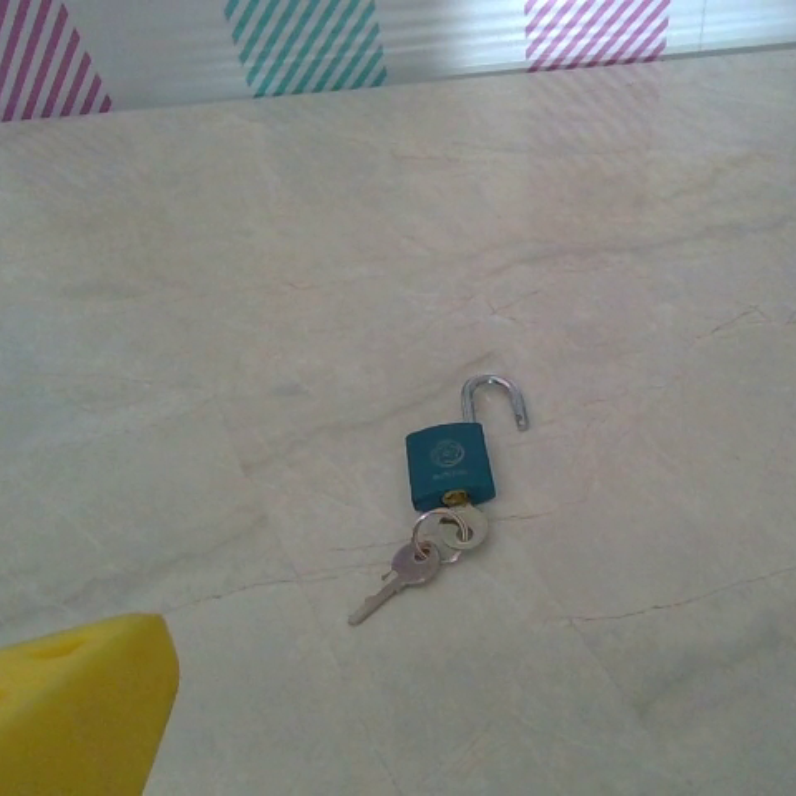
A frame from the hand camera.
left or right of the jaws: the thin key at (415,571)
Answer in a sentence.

In the photo, the thin key at (415,571) is found to the left of the gripper.

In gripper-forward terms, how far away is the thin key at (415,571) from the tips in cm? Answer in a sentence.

Only counting the approach direction, the thin key at (415,571) is forward of the fingertip plane by 7.5 cm.

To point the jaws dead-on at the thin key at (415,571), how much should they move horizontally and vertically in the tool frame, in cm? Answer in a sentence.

To line the gripper up with the thin key at (415,571) in its own frame, it should move 2.3 cm to the left and 5.2 cm down.

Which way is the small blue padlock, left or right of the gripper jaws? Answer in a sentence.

With the gripper as reference, the small blue padlock sits to the left.

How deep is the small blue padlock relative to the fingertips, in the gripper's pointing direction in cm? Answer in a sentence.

Counting only the direction the gripper points, the small blue padlock is ahead of the jaw tips by 10.2 cm.

